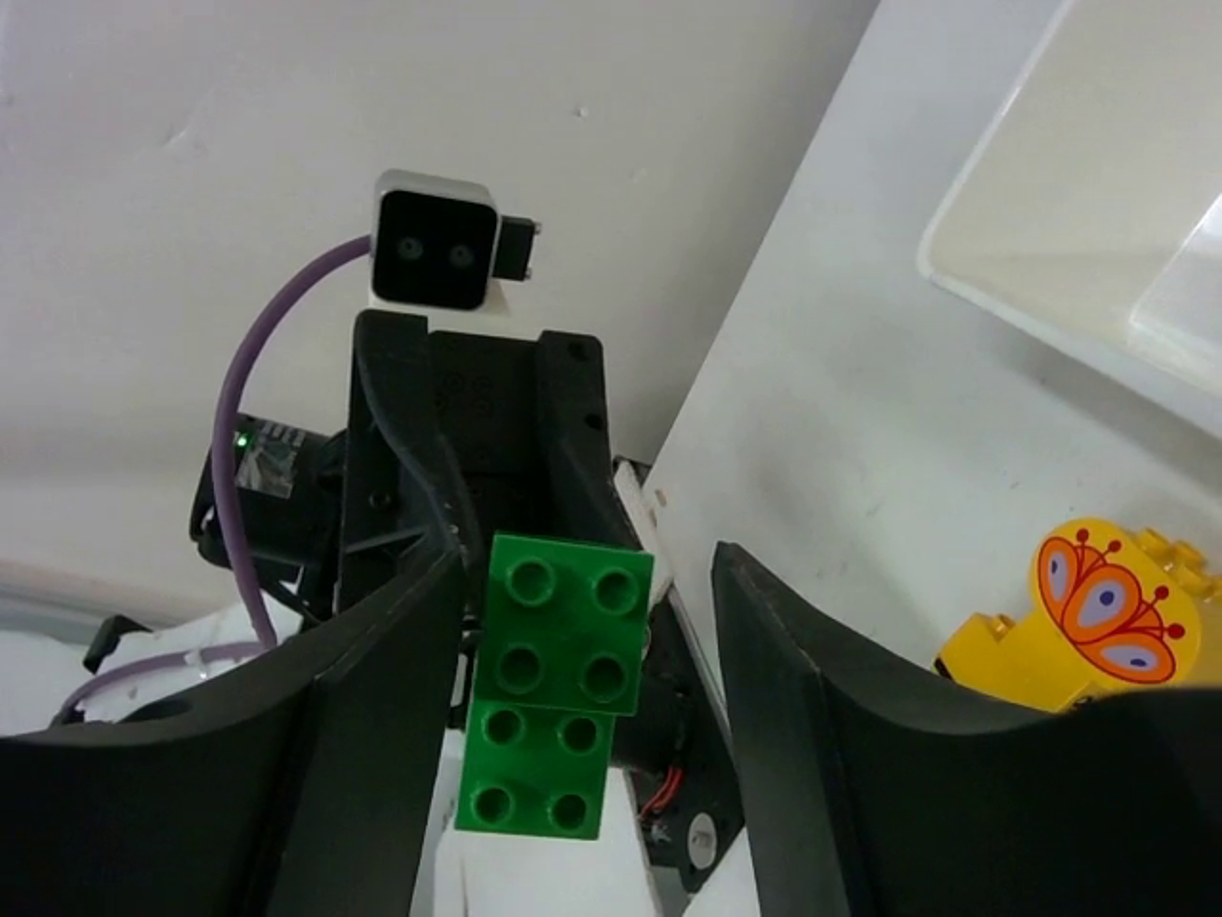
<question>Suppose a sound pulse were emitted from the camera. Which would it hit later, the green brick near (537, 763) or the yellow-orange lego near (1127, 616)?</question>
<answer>the yellow-orange lego</answer>
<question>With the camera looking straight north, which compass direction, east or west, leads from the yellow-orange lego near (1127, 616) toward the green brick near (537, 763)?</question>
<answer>west</answer>
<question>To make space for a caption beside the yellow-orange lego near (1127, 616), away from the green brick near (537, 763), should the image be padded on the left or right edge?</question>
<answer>right</answer>
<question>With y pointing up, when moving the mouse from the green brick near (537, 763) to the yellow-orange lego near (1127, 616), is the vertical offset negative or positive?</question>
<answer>positive</answer>
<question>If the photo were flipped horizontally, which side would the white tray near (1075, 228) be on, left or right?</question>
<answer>left</answer>
